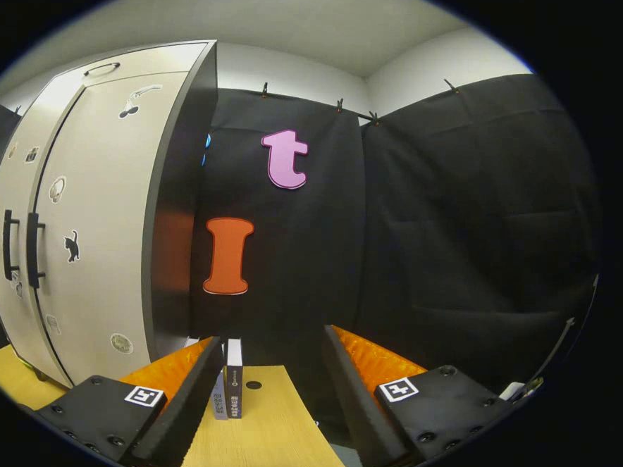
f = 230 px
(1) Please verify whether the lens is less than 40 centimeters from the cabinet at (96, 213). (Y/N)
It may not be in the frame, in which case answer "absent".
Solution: Y.
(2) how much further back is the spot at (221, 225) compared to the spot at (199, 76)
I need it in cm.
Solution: 40.0 centimeters.
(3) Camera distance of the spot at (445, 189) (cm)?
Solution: 65.3 centimeters.
